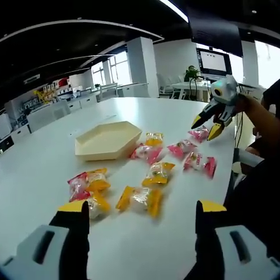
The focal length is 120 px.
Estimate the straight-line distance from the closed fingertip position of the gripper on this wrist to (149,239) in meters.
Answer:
0.082

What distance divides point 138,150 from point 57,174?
0.228 meters

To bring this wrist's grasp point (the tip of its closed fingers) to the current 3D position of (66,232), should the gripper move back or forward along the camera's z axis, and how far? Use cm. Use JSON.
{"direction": "back", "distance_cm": 7.4}

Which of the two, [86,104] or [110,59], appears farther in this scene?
[110,59]

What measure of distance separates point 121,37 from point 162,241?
16.479 feet

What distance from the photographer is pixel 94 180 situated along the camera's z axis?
8.31 inches

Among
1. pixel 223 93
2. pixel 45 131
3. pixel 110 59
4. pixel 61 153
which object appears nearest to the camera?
pixel 223 93

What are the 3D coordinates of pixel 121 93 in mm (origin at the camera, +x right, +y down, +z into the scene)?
(-452, -1148, 2844)

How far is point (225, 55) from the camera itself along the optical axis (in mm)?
654

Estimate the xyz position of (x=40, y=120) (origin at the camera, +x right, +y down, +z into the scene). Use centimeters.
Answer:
(-92.0, -18.6, 85.4)

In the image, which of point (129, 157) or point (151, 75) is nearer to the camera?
point (129, 157)

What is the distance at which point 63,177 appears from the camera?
0.853ft

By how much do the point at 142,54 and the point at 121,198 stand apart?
423.4 cm

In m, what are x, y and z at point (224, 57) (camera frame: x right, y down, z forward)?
(0.695, -0.692, 0.662)

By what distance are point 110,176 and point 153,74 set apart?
4261 millimetres

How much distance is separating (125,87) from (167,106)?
2.510 meters

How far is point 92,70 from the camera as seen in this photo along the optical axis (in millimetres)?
5619

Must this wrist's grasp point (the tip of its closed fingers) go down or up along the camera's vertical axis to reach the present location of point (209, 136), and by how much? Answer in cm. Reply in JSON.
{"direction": "up", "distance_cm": 6.4}

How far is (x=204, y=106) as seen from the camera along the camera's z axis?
2.045 feet

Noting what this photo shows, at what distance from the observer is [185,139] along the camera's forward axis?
313 millimetres

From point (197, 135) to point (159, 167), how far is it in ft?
0.580

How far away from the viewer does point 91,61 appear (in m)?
5.220

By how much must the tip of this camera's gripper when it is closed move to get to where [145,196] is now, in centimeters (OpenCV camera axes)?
(0.8, 3.0, 4.6)

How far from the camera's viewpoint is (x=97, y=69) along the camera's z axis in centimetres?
553.6

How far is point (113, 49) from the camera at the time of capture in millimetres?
4206

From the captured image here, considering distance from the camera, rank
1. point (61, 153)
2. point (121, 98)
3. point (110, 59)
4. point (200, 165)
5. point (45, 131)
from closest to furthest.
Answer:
point (200, 165) < point (61, 153) < point (45, 131) < point (121, 98) < point (110, 59)

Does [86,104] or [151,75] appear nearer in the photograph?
[86,104]
